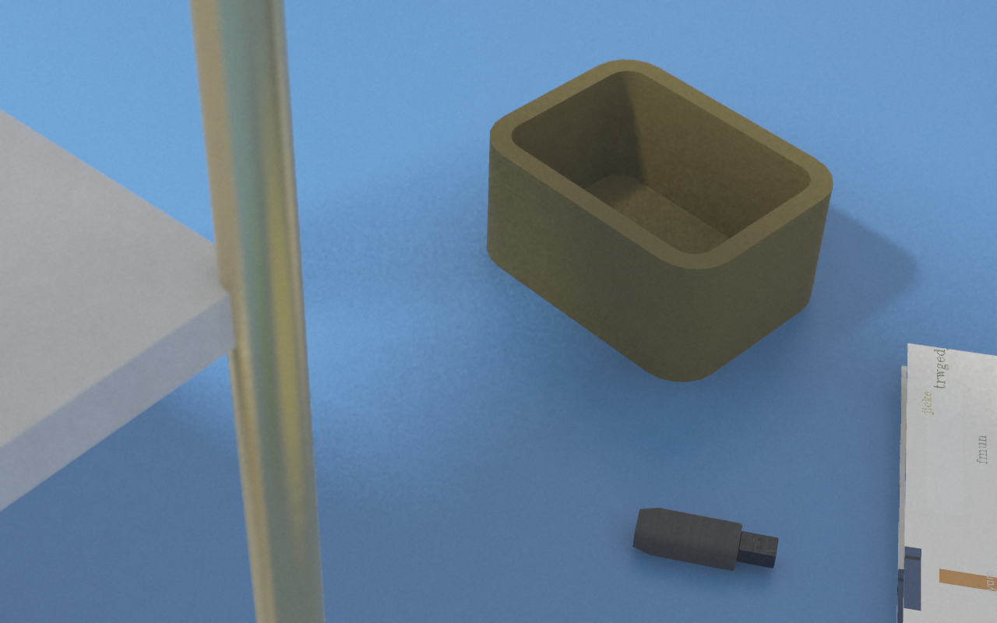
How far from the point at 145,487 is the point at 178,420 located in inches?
1.25

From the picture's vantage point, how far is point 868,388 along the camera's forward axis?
2.043 ft

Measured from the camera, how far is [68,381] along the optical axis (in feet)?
0.92

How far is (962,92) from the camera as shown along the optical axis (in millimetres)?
761

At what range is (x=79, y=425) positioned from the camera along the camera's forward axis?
11.11 inches

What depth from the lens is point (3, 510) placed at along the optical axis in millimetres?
570

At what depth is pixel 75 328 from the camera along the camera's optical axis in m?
0.29

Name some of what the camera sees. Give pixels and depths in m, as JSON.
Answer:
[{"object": "bin", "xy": [672, 193], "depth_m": 0.691}]

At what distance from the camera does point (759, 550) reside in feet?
1.82

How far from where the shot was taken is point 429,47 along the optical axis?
2.545ft

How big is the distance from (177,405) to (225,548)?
0.225 feet

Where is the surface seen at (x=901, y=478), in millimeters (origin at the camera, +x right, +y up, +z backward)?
(136, -57, -589)

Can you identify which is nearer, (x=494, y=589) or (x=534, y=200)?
(x=494, y=589)

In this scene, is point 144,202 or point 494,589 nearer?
point 144,202

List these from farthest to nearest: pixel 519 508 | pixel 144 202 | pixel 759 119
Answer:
1. pixel 759 119
2. pixel 519 508
3. pixel 144 202

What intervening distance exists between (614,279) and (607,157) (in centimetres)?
9.8

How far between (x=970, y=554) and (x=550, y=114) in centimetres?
22.5

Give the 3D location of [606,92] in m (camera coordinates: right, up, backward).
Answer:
(0.042, 0.085, -0.674)
